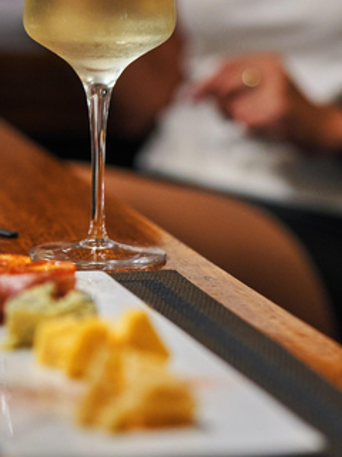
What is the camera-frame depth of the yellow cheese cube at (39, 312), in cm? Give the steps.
Opposite edges: (0, 344), (93, 299)
Real size across the line of sight ≈ 5.3 cm
Size in the image = √((93 − 0)² + (344 − 299)²) = 103 px
Focal length ≈ 1940 px
Distance from the camera = focal length × real size / size in the image = 1940 × 5.3 / 103 = 99.8 cm
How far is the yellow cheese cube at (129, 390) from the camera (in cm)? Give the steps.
Opposite edges: (78, 406), (196, 405)
Real size across the line of sight ≈ 5.6 cm
Size in the image = √((196 − 78)² + (406 − 405)²) = 118 px
Distance from the camera = focal length × real size / size in the image = 1940 × 5.6 / 118 = 92.1 cm
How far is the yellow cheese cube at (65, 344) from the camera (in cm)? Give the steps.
Opposite edges: (33, 338), (106, 338)
Real size across the line of sight ≈ 3.6 cm
Size in the image = 106 − 33 = 73 px
Distance from the camera = focal length × real size / size in the image = 1940 × 3.6 / 73 = 95.7 cm
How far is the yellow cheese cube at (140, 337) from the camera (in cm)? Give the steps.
Opposite edges: (113, 333), (168, 351)
Real size across the line of sight ≈ 2.9 cm
Size in the image = √((168 − 113)² + (351 − 333)²) = 58 px
Distance from the camera = focal length × real size / size in the image = 1940 × 2.9 / 58 = 97.0 cm
